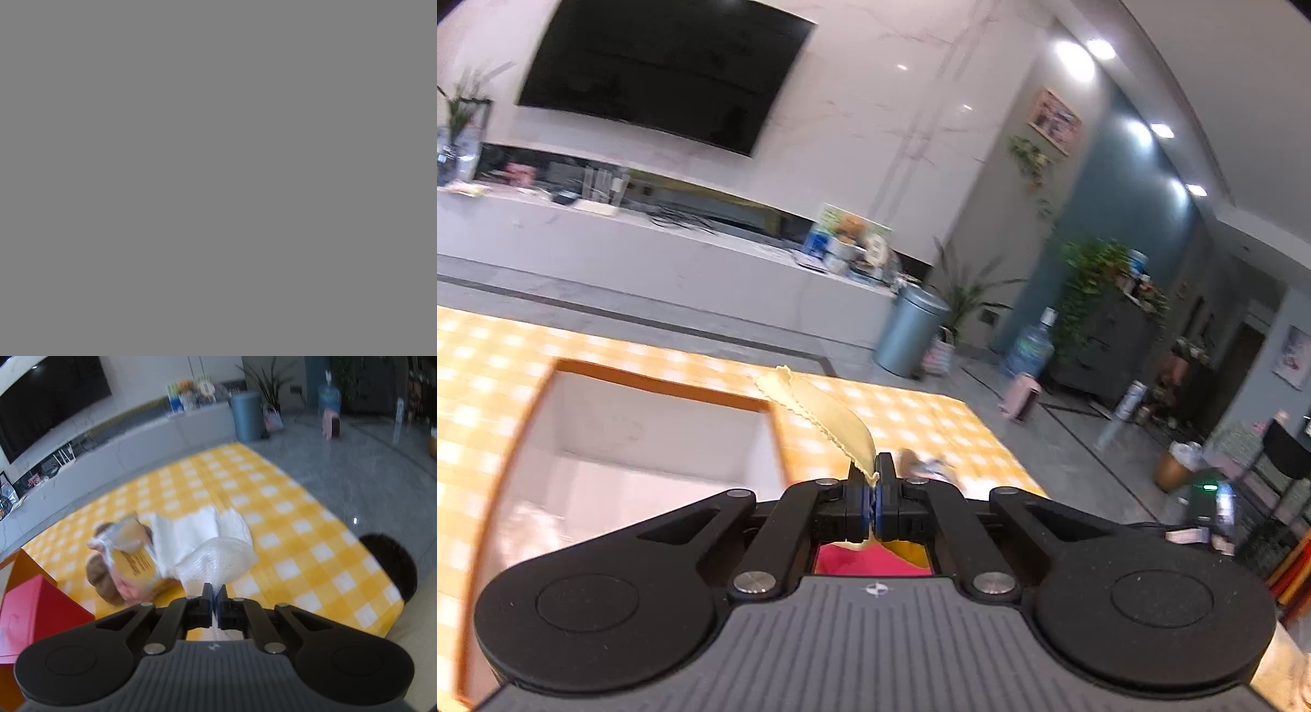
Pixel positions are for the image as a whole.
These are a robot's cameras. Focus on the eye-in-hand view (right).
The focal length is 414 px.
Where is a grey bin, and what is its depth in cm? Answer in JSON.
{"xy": [912, 329], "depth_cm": 200.6}
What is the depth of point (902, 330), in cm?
202.2
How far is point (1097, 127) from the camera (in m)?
2.33
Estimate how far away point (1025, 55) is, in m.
1.85
